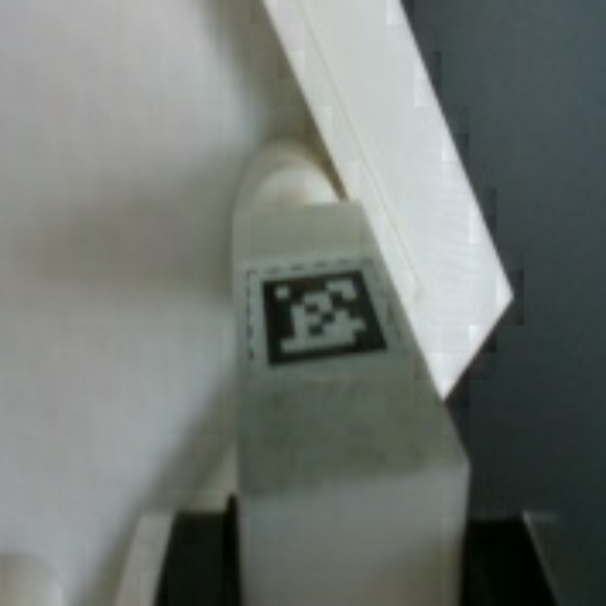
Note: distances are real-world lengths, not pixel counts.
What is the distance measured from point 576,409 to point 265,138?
129 mm

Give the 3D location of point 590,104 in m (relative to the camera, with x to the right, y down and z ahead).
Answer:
(0.096, -0.037, 0.179)

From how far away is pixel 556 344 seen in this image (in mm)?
194

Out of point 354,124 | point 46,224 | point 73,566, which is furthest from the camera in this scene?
point 73,566

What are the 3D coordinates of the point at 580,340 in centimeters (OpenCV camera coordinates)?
(10.0, 0.8, 19.5)

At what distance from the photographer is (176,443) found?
178 millimetres

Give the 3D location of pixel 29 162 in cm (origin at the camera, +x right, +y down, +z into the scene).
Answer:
(-7.8, -2.3, 15.5)

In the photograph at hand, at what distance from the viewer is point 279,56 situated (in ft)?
0.52

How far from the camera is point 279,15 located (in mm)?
130

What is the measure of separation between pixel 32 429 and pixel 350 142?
111mm

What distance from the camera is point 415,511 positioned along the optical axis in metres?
0.07

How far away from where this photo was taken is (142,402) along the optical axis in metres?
0.17

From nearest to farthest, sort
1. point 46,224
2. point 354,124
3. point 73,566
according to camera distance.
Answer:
point 354,124 → point 46,224 → point 73,566

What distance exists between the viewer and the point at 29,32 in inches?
5.84

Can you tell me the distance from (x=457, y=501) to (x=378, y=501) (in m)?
0.01

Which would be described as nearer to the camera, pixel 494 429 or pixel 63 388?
pixel 63 388

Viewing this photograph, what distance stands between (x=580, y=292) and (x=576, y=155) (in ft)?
0.09

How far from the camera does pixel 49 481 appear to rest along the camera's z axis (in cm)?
17.4

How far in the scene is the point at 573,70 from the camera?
0.18 metres

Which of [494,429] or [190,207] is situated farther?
[494,429]

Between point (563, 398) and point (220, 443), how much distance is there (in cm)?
12.4

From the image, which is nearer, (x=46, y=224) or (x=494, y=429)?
(x=46, y=224)
